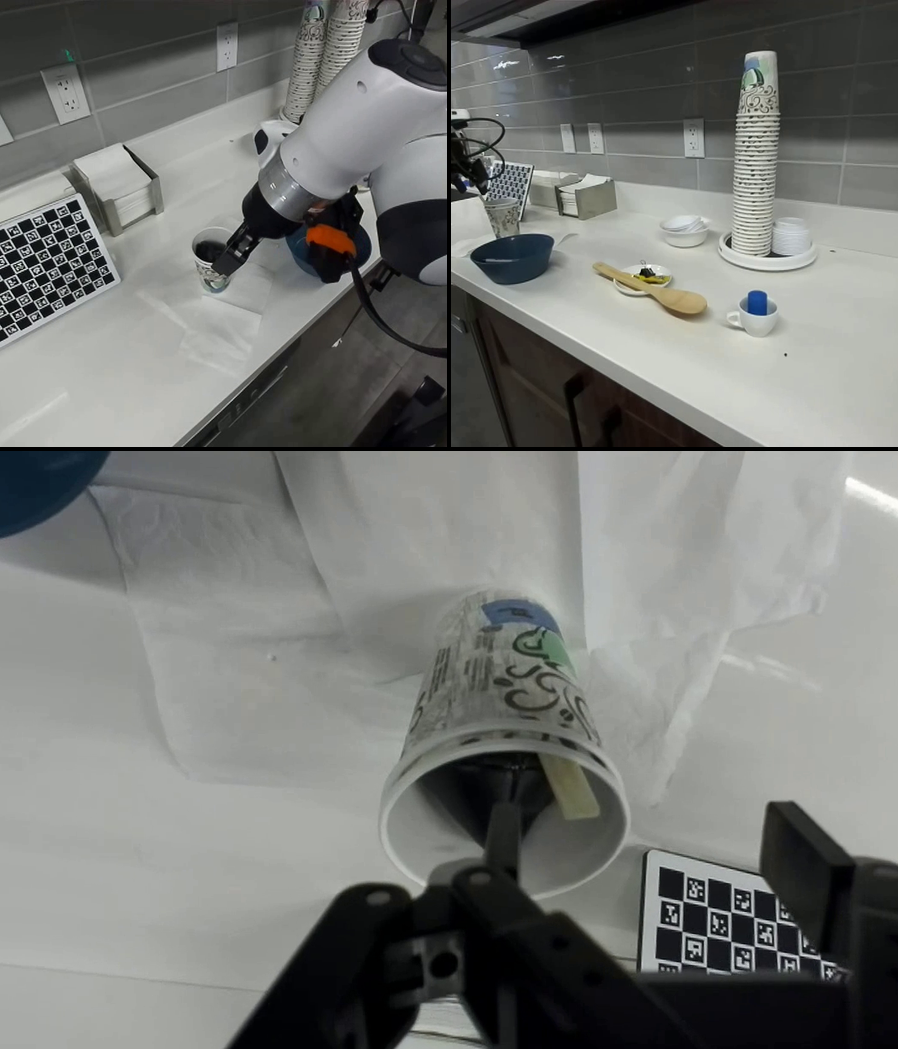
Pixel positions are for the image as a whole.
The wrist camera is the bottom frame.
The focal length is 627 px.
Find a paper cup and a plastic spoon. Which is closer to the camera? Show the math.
Paper cup: at (494, 690), depth ≈ 22.0 cm
Plastic spoon: at (570, 786), depth ≈ 19.2 cm
Comparison: 19.2 < 22.0
Closer: plastic spoon
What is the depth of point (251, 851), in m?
0.419
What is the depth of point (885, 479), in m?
0.269
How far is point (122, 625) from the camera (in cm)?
29.4
